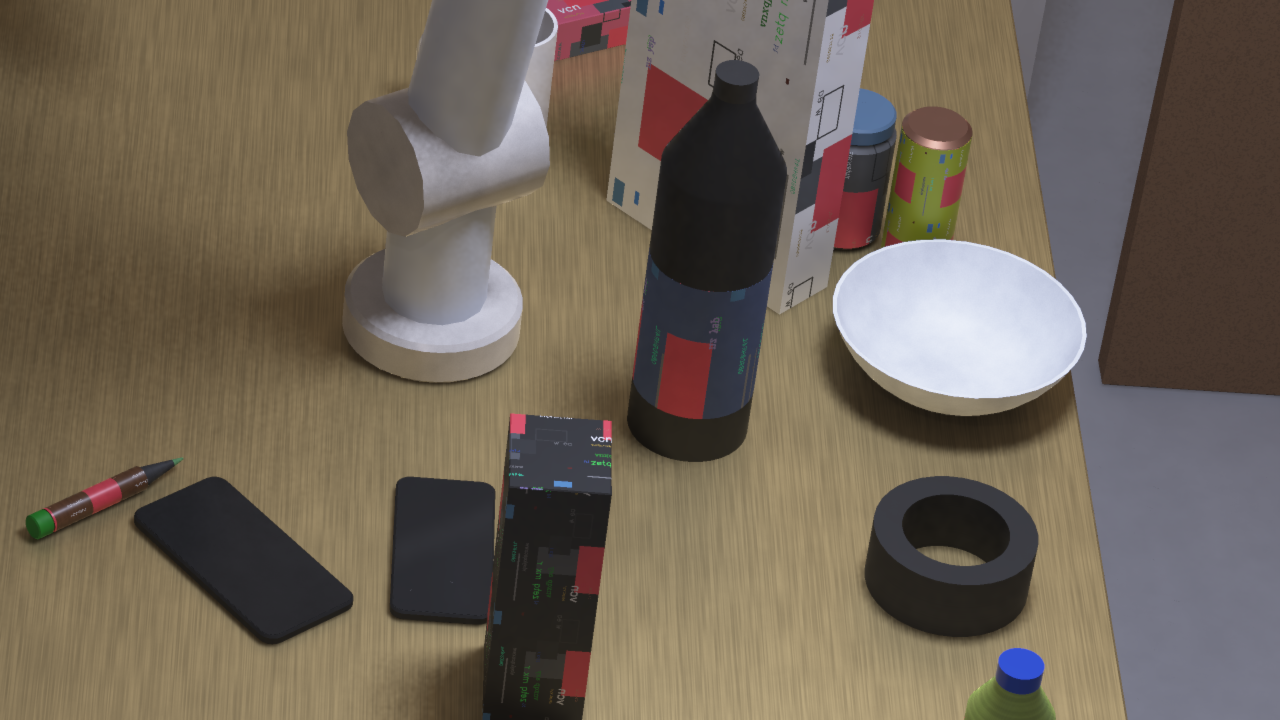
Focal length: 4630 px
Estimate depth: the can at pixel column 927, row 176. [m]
About 3.45 m.
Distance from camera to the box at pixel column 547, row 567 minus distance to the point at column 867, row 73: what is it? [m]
Looks like -0.73 m.
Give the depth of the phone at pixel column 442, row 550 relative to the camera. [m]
The phone at pixel column 442, row 550 sits about 3.21 m away.
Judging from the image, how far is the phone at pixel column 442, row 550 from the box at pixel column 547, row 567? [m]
I'd say 0.22 m.
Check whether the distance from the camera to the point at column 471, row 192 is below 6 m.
Yes
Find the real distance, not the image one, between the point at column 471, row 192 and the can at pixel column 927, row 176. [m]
0.38 m
